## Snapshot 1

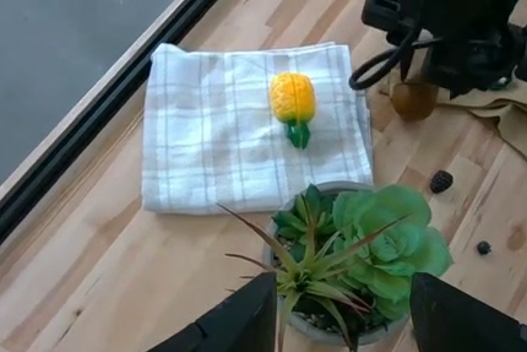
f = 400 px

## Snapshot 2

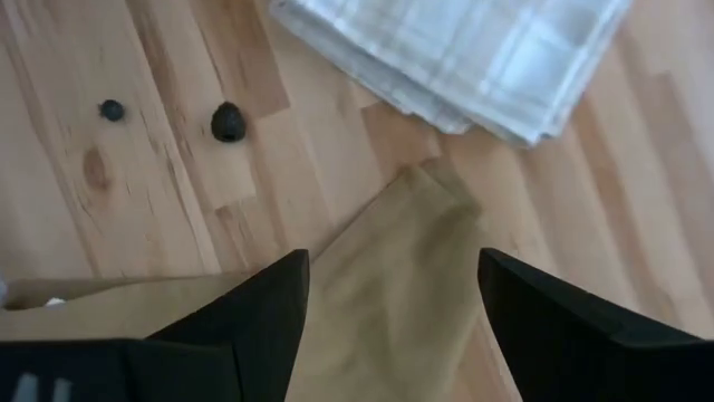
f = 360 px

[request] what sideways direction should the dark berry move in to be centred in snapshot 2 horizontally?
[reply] right
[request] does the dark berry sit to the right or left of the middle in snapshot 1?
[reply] right
